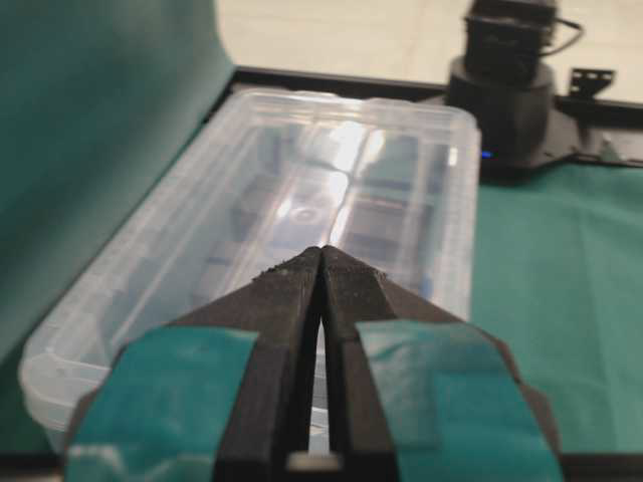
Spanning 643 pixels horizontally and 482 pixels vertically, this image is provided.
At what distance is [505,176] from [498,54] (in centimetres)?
13.6

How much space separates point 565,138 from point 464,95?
14.8 cm

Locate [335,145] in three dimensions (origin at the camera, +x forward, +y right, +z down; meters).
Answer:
(0.511, 0.020, -0.073)

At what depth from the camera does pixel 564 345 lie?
51.5 cm

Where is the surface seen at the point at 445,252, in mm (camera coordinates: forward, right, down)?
(359, 76, 9)

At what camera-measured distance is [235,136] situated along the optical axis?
503 millimetres

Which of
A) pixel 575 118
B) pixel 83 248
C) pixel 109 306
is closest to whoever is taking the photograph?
pixel 109 306

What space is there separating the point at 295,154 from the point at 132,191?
23.4 centimetres

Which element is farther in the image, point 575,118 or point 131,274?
point 575,118

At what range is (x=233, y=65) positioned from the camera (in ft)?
2.98

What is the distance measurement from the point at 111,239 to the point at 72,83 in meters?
0.16

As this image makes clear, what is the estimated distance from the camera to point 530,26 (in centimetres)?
65.0

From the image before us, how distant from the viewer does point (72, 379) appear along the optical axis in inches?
11.35

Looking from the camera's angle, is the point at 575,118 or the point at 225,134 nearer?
the point at 225,134

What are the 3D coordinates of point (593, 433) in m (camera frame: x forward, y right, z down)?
(0.445, 0.198, 0.138)

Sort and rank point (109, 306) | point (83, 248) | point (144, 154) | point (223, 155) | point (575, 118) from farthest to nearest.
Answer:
point (575, 118) > point (144, 154) > point (83, 248) > point (223, 155) > point (109, 306)

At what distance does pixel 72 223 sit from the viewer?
577 mm

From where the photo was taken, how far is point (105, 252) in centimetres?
35.1

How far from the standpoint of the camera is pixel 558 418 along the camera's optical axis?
1.501 feet

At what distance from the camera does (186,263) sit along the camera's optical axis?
16.63 inches

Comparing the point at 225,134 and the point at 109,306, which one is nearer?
the point at 109,306

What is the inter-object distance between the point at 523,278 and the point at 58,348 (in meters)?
0.42

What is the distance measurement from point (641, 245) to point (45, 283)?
55.7 centimetres
